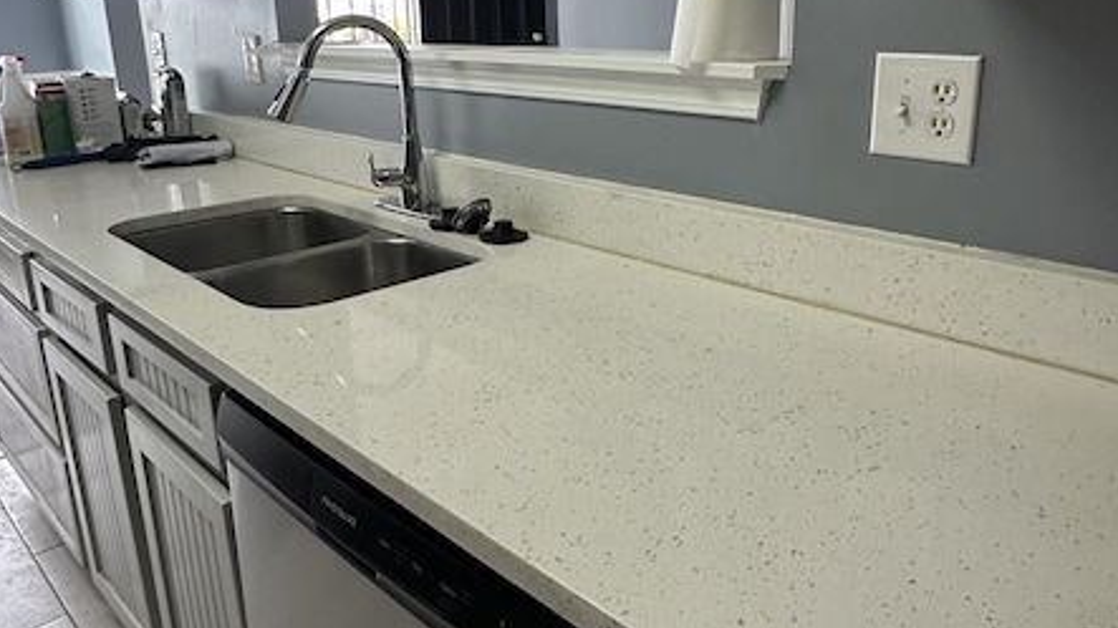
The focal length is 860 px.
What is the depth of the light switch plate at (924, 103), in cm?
105.3
